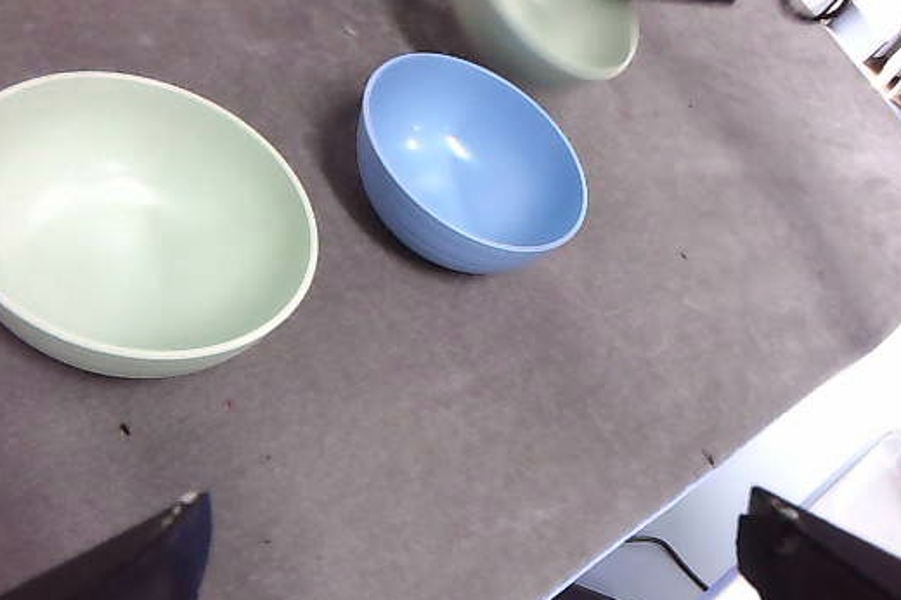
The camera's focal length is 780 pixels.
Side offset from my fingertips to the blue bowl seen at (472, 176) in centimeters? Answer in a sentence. Laterally, the blue bowl seen at (472, 176) lies away from the gripper tips by 0.4 cm left.
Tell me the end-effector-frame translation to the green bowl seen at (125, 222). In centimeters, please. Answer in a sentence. Your fingertips get to the green bowl seen at (125, 222) if you move the hand 15.9 cm left, 0.4 cm up and 23.9 cm forward.
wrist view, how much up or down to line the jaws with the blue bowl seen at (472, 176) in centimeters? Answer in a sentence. The up/down move of the end effector in its own frame that lines it up with the blue bowl seen at (472, 176) is 0.6 cm up.
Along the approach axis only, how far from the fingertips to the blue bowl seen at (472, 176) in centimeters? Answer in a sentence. Moving straight along its axis, the tool tip reaches the level of the blue bowl seen at (472, 176) after 38.9 cm.
